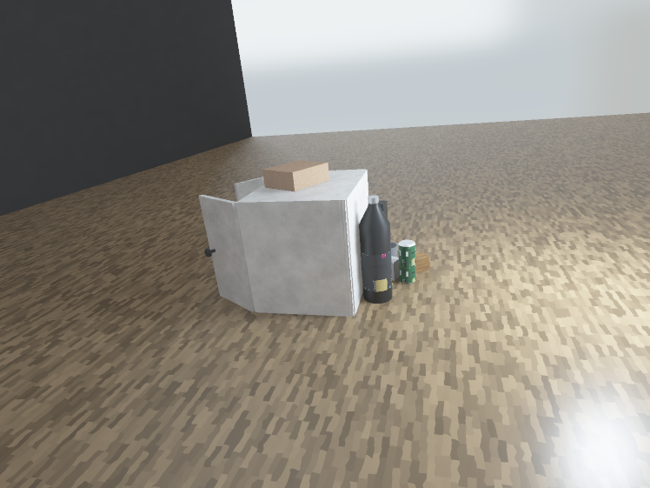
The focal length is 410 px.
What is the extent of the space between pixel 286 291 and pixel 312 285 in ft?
0.27

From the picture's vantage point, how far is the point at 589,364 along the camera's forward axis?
2.826ft

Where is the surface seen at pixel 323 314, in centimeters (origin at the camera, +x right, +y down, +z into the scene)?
(-0.3, 20.1, 115.1)

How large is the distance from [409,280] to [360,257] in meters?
0.19

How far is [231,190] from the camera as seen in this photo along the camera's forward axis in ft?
9.11

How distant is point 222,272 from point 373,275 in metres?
0.47

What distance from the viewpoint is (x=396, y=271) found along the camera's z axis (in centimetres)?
131.3

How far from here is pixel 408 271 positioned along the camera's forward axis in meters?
1.26

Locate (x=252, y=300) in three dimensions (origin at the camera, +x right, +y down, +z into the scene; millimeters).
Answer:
(-213, 167, 1196)

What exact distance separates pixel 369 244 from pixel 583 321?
0.57 m

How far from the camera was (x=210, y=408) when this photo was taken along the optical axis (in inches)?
33.39

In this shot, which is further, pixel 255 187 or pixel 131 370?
pixel 255 187

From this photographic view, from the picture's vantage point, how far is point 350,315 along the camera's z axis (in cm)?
113.1

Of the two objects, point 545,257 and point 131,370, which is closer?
point 131,370

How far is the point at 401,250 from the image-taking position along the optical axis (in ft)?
4.08

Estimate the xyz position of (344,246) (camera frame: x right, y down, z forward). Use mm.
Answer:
(52, 7, 1057)

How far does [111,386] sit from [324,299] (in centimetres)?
55.8

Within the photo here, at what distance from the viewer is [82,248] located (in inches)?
75.38

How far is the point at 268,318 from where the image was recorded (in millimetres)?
1164

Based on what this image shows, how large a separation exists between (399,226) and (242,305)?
2.786 ft
